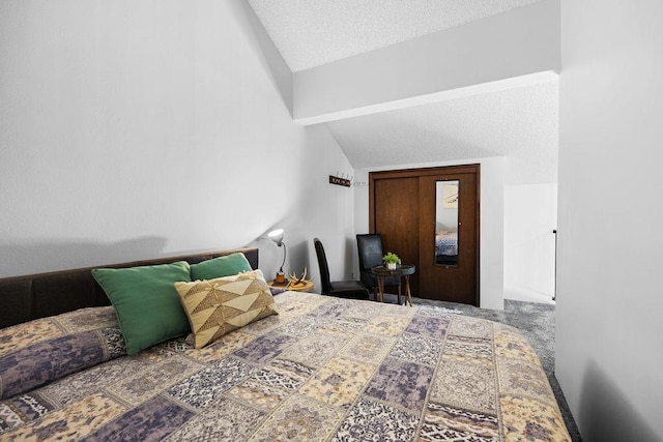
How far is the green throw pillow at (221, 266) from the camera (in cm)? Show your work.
Edges: (190, 276), (249, 261)
True size ≈ 38.2 cm
Size in pixels = √((249 − 190)² + (276 − 261)²) = 61 px
Focal length ≈ 290 px
Distance from the camera = focal length × true size ÷ size in pixels = 290 × 38.2 ÷ 61 = 181.6 cm
